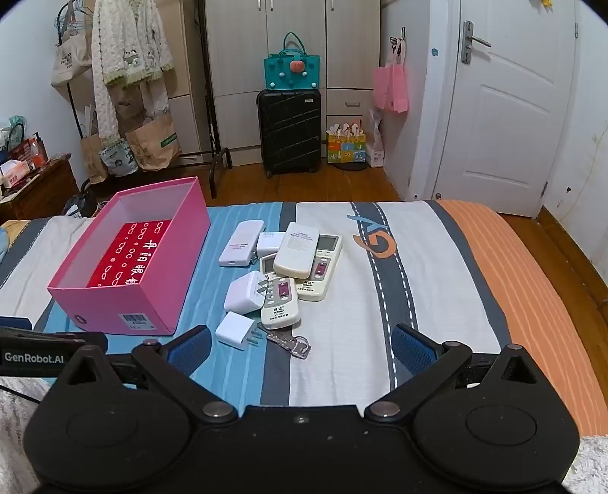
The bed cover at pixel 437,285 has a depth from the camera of 40.9 cm.
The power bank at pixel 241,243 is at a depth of 49.0 cm.
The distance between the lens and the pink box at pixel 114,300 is 31.2 cm.
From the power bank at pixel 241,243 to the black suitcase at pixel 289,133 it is 126.3 cm.
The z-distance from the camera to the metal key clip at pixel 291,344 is 35.3 cm.
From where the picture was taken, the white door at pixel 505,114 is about 100.1 cm away.
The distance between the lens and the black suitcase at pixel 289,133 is 152.4 cm.
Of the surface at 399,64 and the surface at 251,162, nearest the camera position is the surface at 399,64.
